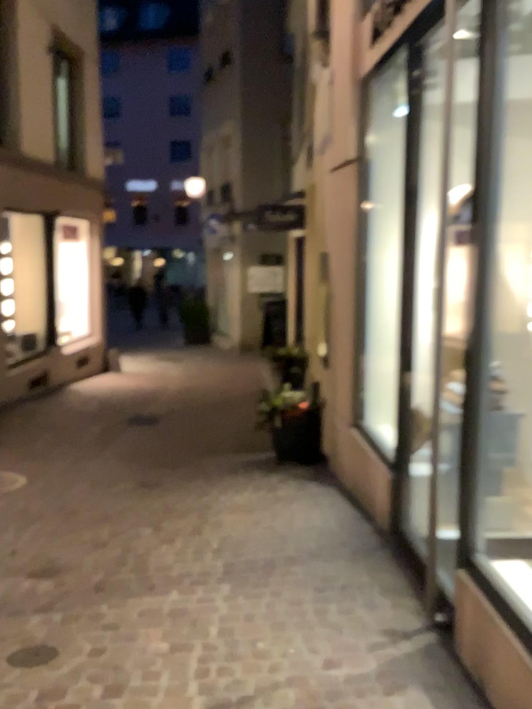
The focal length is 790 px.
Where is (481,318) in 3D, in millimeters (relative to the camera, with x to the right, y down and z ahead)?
(766, -129, 2792)

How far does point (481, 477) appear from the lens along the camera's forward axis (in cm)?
300

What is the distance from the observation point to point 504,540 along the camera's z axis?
4.08 m

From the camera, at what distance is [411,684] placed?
267 cm

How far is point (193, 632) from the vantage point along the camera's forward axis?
10.1 feet

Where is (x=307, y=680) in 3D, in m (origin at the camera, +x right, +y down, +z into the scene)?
(0.14, 1.12, 2.71)

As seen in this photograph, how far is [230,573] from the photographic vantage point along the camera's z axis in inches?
146

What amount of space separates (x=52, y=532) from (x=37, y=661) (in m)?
1.60

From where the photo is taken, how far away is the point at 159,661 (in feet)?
9.40

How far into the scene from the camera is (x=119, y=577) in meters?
3.71

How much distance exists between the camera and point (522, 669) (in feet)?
7.49

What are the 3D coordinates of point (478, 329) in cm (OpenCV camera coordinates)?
(75, -9, 278)

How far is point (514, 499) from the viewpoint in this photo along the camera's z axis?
4765 mm
